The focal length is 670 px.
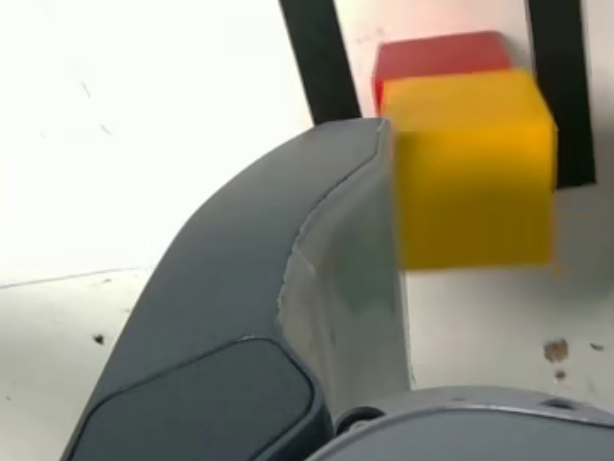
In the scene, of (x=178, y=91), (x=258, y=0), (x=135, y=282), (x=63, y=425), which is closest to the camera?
(x=258, y=0)

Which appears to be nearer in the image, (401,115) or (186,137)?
(401,115)

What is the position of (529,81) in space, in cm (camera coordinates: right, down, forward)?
(5.9, -4.0, 16.9)

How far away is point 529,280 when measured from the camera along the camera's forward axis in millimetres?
262

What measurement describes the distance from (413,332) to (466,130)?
14.9cm

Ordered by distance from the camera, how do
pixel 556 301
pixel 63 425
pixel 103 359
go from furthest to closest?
pixel 63 425
pixel 103 359
pixel 556 301

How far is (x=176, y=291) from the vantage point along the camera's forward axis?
8.8 cm

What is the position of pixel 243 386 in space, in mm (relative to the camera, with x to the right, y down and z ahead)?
(-7, 16, 73)

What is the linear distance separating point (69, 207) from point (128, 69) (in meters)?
0.067

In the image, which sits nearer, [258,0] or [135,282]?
[258,0]

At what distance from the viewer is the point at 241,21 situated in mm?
224

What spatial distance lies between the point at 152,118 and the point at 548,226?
152 millimetres

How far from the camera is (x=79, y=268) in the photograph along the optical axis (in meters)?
0.290

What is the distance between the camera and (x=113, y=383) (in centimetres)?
7.8

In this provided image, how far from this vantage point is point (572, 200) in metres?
0.240

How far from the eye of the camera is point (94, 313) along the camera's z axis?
0.302 m

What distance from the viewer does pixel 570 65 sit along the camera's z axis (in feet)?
0.702

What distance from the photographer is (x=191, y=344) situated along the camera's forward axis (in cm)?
8.0

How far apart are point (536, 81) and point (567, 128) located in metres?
0.022

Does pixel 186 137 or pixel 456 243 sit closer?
pixel 456 243

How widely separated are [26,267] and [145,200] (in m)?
0.066

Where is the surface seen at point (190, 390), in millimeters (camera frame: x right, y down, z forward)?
(-12, 17, 74)
